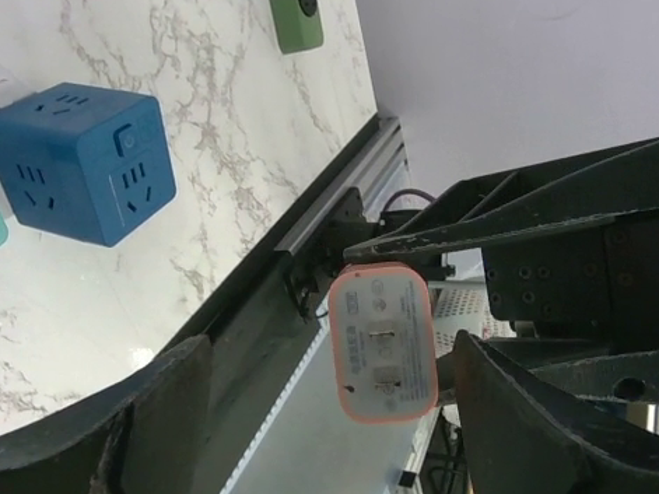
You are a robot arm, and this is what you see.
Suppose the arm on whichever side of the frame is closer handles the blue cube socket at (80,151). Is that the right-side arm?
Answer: no
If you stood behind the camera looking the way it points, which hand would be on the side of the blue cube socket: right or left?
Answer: left
